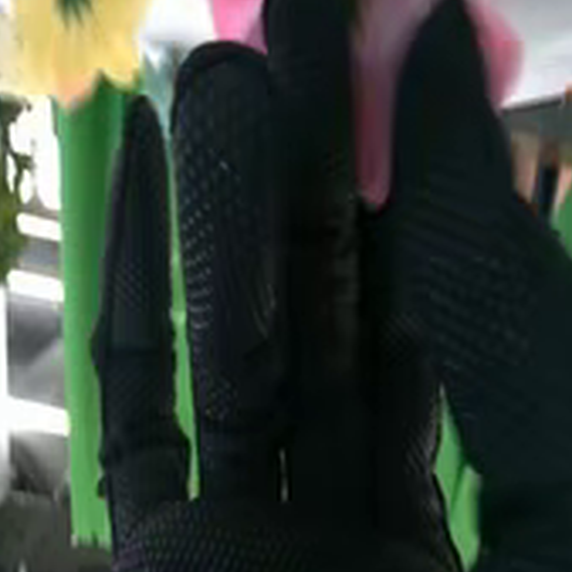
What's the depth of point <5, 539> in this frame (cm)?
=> About 263.6 centimeters.
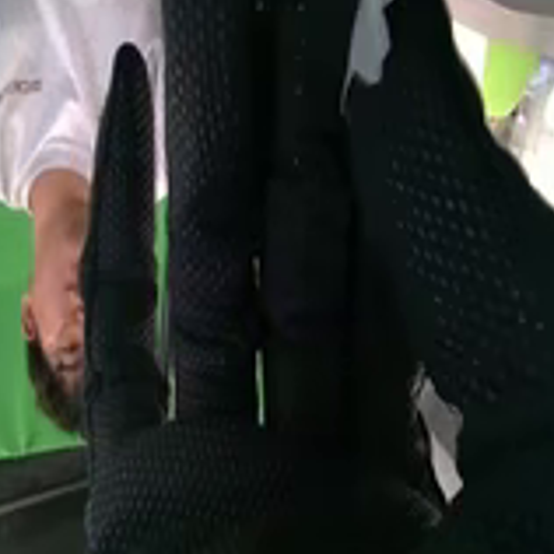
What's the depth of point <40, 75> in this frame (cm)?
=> About 58.0 centimeters.
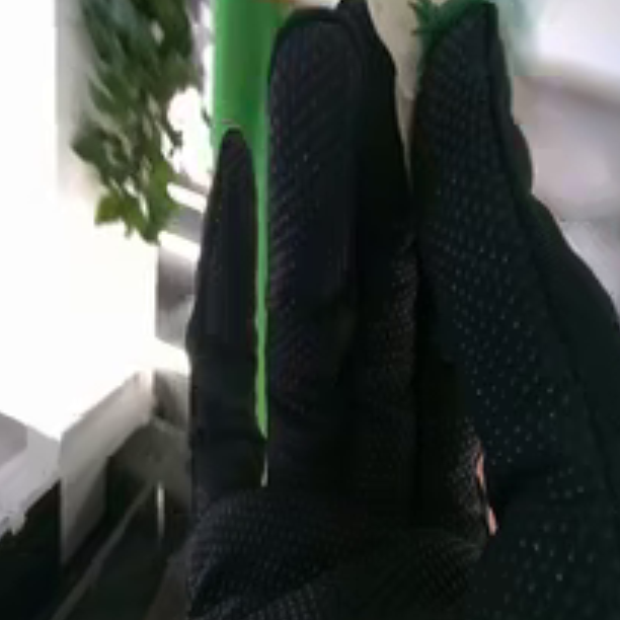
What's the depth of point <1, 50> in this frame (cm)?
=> About 220.1 centimeters.
